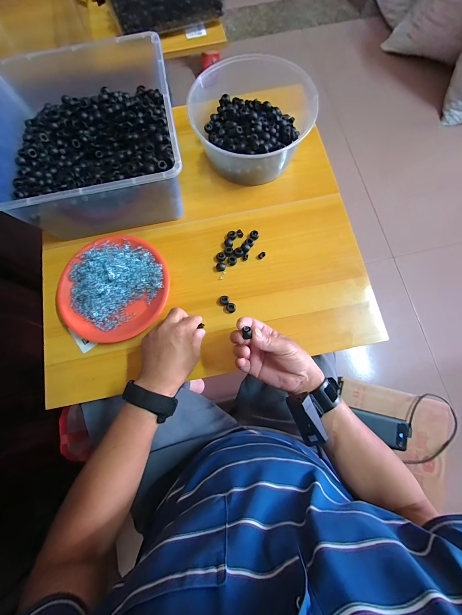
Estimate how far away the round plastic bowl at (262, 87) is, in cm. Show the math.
Edge pixels: (251, 53), (251, 186)
Physical span ≈ 25.5 cm
Span in the image = 186 - 53 = 133 px
Focal length ≈ 260 px
Distance = focal length · physical span / span in the image = 260 · 25.5 / 133 = 49.8 cm
